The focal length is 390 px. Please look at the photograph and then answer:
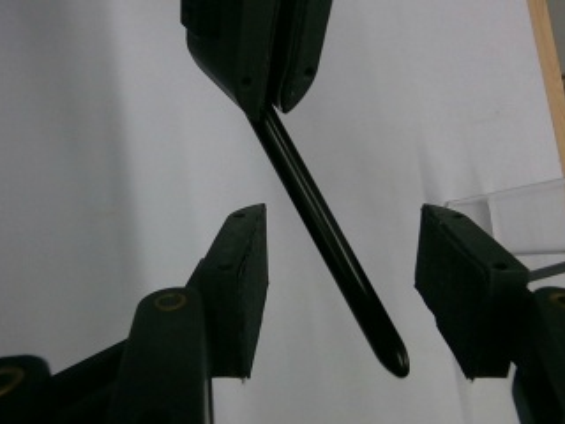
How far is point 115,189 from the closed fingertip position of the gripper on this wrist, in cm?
12.1

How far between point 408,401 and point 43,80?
0.895 ft

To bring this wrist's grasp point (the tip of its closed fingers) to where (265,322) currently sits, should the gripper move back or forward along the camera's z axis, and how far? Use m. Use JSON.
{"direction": "forward", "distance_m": 0.099}

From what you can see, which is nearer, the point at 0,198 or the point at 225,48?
the point at 225,48

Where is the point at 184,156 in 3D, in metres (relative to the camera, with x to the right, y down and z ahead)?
(-0.050, -0.029, 0.202)

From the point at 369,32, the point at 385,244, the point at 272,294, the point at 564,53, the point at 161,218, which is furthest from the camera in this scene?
the point at 564,53

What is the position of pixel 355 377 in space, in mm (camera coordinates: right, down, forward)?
(45, 101, 231)

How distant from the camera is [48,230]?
170 millimetres

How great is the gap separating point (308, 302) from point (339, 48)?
6.79 inches

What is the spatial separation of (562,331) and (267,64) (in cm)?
7.7

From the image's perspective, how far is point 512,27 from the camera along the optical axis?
0.377 meters

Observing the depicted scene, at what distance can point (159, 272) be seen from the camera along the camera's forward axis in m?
0.188

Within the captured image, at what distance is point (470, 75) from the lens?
0.330 meters

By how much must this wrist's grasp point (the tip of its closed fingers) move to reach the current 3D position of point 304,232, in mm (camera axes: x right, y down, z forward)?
(-3, 6, 117)

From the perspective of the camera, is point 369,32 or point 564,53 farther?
point 564,53

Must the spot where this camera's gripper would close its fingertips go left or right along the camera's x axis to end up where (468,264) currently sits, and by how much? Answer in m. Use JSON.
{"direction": "right", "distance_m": 0.020}

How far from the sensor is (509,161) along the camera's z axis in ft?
1.111

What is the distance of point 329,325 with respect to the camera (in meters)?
0.228

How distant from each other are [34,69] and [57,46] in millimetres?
15

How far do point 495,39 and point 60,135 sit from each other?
379 millimetres

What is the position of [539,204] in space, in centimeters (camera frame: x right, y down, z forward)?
(15.9, -0.5, 22.5)

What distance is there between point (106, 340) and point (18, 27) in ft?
0.467

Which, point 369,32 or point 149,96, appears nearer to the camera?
point 149,96

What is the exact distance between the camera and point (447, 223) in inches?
3.40

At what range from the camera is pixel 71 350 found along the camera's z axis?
0.550 feet

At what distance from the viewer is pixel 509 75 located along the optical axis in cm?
36.1

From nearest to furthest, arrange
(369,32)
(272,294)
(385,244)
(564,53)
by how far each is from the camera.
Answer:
(272,294), (385,244), (369,32), (564,53)
